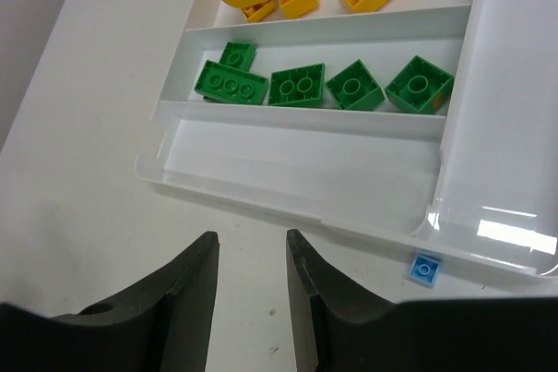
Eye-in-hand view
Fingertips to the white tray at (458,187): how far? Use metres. 0.161m
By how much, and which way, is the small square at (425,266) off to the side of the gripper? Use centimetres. 10.8cm right
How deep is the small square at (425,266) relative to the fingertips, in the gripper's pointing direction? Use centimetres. 3.0cm
